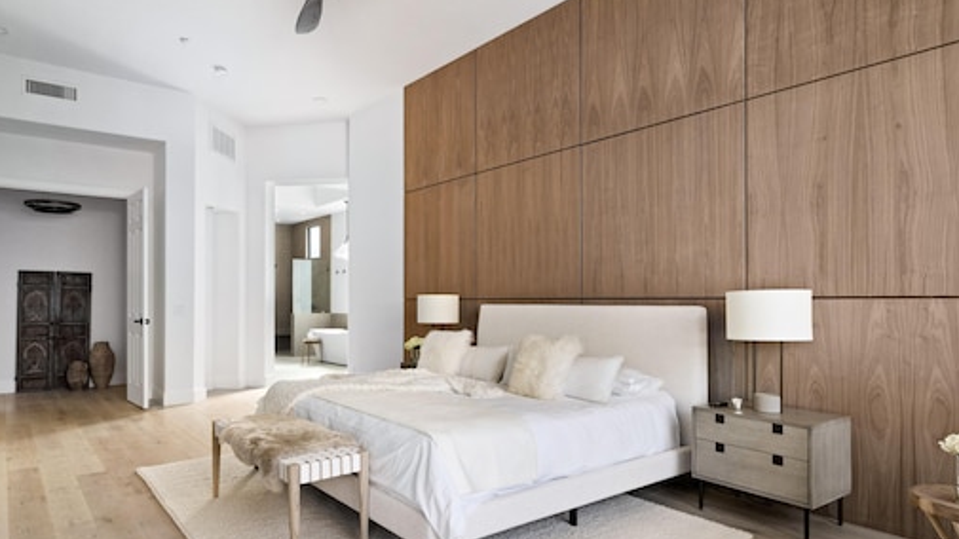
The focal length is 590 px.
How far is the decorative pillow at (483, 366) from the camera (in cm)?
421.1
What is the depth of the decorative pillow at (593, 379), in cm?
349.5
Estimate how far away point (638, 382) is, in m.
3.61
